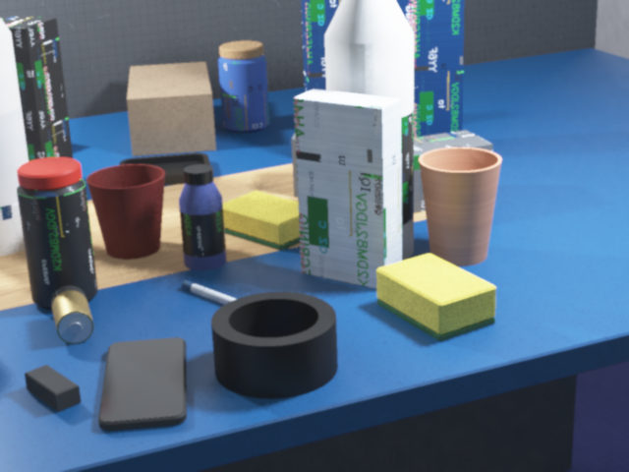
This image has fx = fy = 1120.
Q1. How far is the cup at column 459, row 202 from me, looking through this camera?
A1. 1115 millimeters

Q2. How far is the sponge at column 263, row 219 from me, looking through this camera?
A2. 1210 millimeters

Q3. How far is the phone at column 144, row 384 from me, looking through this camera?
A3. 922 millimeters

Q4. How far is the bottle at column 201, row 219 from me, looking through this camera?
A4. 1143 millimeters

